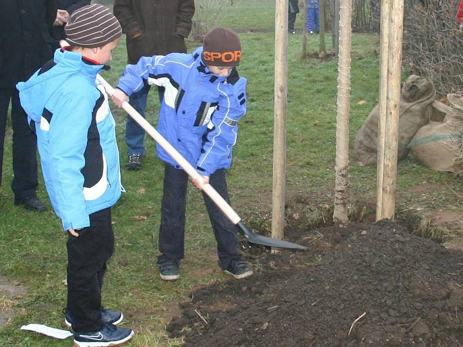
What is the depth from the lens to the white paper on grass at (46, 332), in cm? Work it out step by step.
Opposite edges: (23, 325), (70, 336)
True size parallel to the image plane ≈ 28.7 cm
Size in pixels = √((70 − 23)² + (336 − 325)²) = 48 px
Focal length ≈ 650 px
Depth = focal length × true size ÷ size in pixels = 650 × 28.7 ÷ 48 = 388.6 cm
